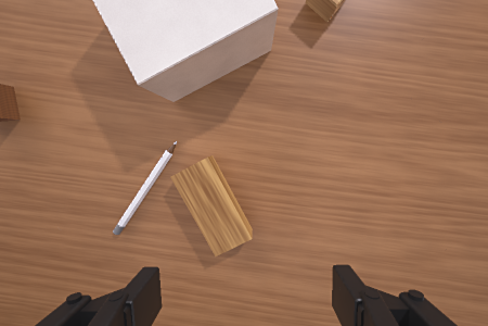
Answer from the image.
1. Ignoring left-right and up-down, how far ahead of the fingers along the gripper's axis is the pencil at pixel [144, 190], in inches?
About 4.8 inches, forward only.
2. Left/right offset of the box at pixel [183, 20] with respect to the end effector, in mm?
It comes to 41 millimetres to the left.
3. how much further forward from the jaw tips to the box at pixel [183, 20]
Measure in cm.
5.8 centimetres more.
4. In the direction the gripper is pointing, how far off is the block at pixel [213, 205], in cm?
Roughly 10.5 centimetres ahead of the tips.
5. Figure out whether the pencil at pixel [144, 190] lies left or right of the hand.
Left, as far as I can tell.
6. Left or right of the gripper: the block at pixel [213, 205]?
Confirmed: left.
